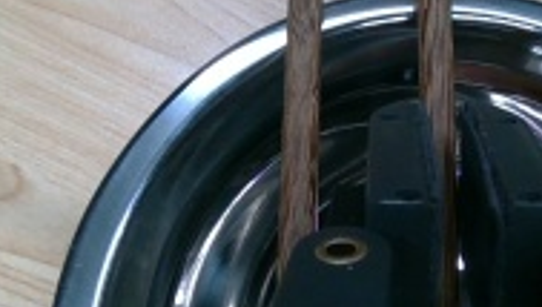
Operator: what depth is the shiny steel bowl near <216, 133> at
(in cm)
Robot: 12.9 cm
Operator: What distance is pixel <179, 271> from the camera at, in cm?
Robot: 12.6 cm
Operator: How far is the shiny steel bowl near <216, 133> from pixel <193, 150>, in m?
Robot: 0.006 m
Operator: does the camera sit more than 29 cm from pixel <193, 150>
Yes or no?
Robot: no
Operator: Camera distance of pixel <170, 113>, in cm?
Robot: 12.5 cm
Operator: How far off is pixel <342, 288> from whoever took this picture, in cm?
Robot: 6.4 cm
